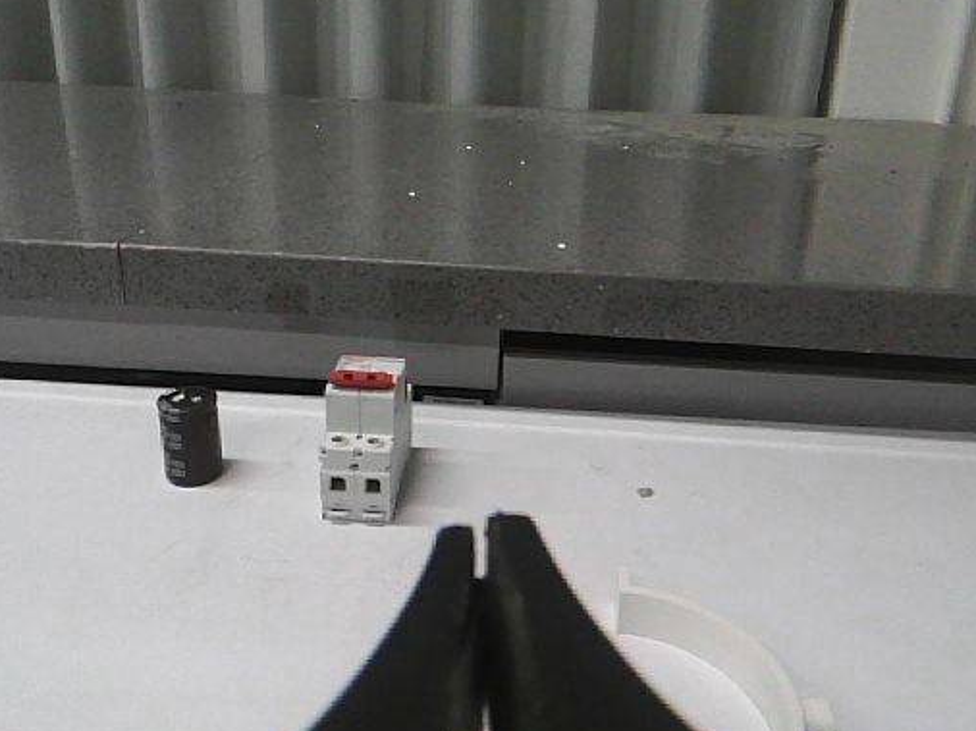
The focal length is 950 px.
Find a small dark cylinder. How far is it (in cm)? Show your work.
Position in the image: (186, 409)
Opposite edges: (185, 389), (196, 484)
Size in the image = sqrt((196 - 185)**2 + (484 - 389)**2) = 96 px
True size ~ 5.2 cm
Distance from the camera = focal length * true size / size in the image = 950 * 5.2 / 96 = 51.5 cm
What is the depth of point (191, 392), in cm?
50.0
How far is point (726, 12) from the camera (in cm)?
99.3
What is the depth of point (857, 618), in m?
0.422
